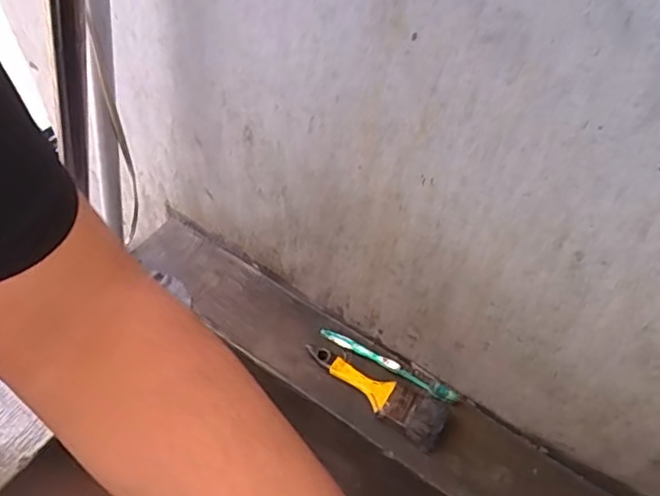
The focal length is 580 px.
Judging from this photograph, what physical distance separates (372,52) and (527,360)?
33.9 centimetres

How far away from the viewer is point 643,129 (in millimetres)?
362

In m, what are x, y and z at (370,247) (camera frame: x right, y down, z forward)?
(0.043, 0.000, 0.610)

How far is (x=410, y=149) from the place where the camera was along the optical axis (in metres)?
0.483

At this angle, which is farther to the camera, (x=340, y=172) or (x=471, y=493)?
(x=471, y=493)

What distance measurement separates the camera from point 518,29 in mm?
365

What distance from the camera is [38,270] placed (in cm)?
25.6

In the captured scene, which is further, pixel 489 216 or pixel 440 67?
pixel 489 216

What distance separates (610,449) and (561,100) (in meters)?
0.394

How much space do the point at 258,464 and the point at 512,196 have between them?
0.293m

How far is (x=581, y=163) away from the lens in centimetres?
40.2

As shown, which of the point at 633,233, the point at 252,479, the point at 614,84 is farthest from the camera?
the point at 633,233

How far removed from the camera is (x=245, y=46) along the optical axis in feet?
1.676

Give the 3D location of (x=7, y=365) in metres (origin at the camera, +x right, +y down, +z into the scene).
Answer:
(-0.153, 0.056, 0.274)

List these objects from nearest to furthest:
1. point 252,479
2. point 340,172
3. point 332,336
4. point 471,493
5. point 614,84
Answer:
point 252,479
point 614,84
point 340,172
point 471,493
point 332,336

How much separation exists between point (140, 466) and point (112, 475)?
0.062 ft

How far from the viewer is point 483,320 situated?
0.580 meters

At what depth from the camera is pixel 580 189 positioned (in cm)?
41.7

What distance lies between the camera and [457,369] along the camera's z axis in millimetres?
668

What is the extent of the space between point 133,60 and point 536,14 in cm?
43.7

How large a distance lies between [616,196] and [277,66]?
0.295 meters

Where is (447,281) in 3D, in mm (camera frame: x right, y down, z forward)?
(117, 33, 573)

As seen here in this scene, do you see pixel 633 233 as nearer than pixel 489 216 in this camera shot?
Yes
